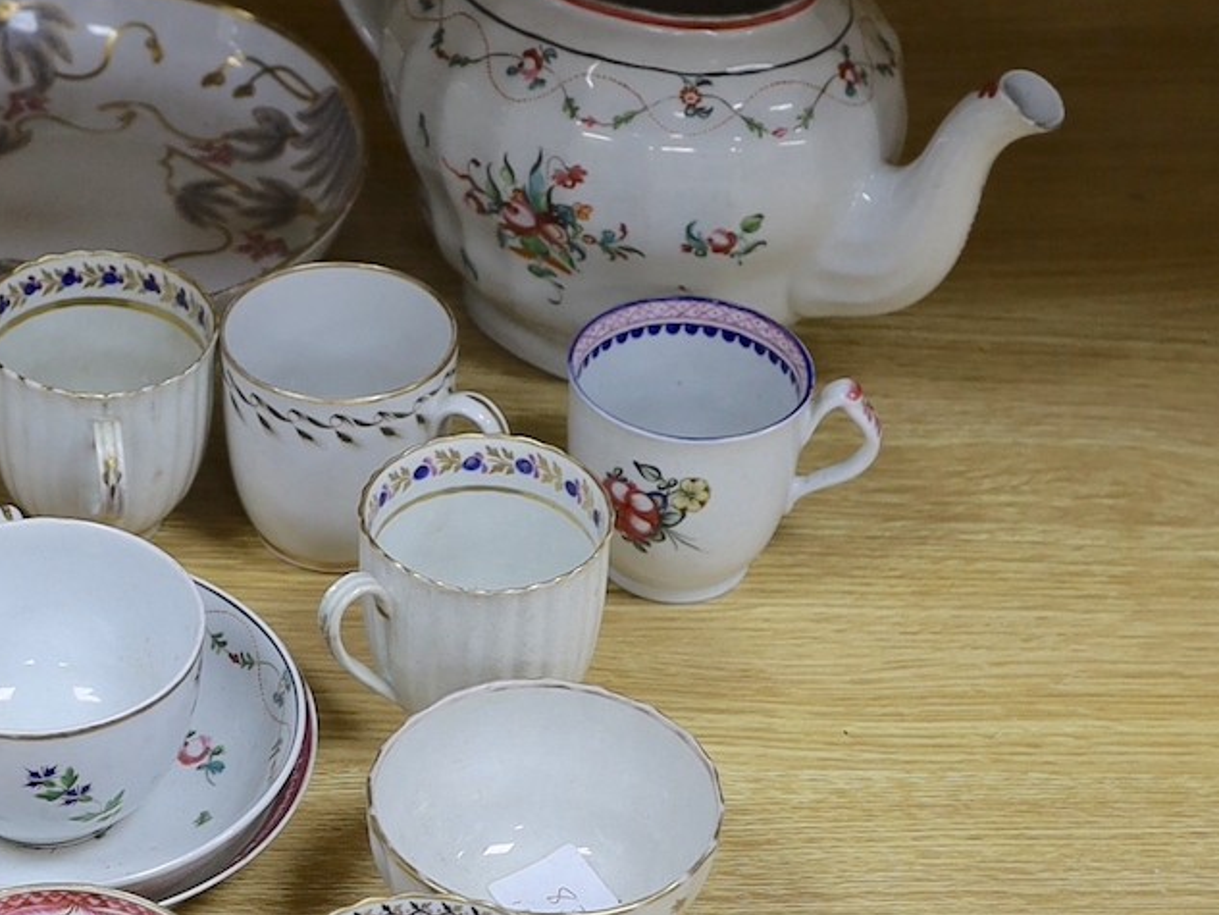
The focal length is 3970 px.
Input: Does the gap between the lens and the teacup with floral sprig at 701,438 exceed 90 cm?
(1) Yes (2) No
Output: 1
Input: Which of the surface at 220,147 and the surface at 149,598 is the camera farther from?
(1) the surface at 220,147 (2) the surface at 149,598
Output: 1
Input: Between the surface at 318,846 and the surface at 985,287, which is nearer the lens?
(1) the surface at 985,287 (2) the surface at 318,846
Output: 2
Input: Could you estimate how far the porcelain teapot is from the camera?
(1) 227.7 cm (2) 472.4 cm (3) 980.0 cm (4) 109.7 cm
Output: 4
